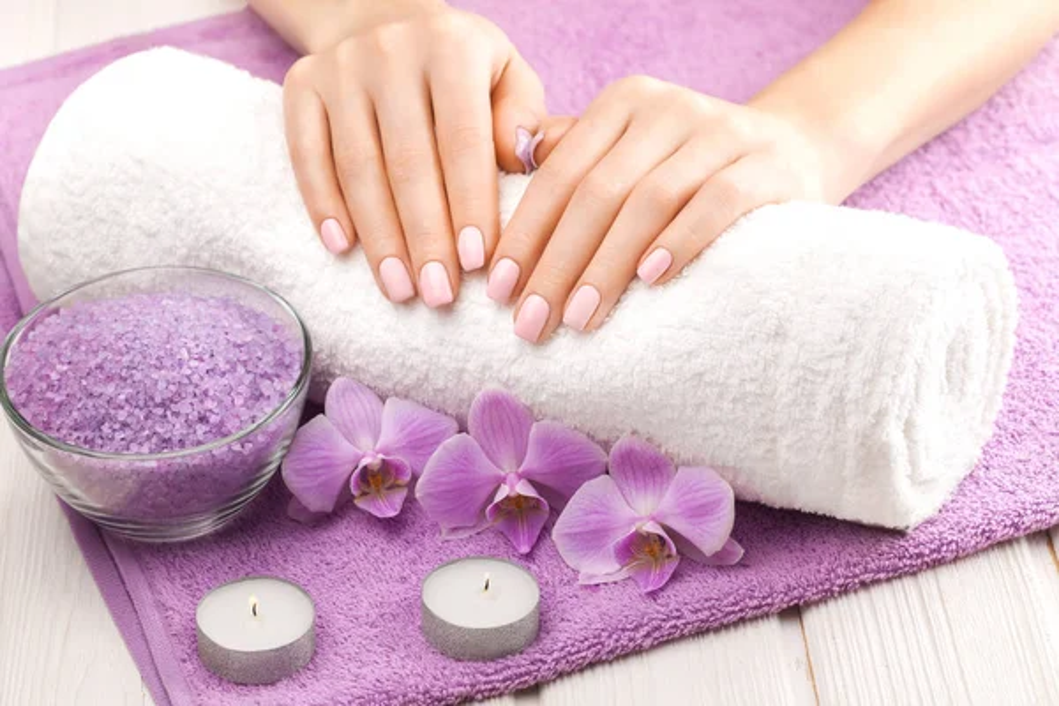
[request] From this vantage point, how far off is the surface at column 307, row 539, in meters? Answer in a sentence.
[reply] The surface at column 307, row 539 lies at roughly 0.813 meters from the camera.
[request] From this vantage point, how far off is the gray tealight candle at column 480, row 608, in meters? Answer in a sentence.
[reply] The gray tealight candle at column 480, row 608 lies at roughly 0.767 meters from the camera.
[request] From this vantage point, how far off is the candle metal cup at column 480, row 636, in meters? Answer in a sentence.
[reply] The candle metal cup at column 480, row 636 lies at roughly 0.758 meters from the camera.
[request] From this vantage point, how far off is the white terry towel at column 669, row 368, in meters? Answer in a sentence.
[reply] The white terry towel at column 669, row 368 lies at roughly 0.783 meters from the camera.
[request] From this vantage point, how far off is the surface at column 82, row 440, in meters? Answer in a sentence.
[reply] The surface at column 82, row 440 lies at roughly 0.777 meters from the camera.
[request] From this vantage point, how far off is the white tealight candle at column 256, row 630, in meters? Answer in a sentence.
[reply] The white tealight candle at column 256, row 630 lies at roughly 0.763 meters from the camera.
